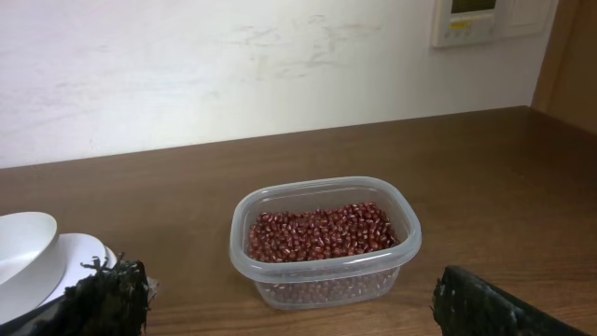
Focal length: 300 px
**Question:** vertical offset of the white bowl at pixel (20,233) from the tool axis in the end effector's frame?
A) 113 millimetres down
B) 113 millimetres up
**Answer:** A

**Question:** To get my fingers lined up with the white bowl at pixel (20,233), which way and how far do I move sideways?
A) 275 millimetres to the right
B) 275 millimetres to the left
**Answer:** B

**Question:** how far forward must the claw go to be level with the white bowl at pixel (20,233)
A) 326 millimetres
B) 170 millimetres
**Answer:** B

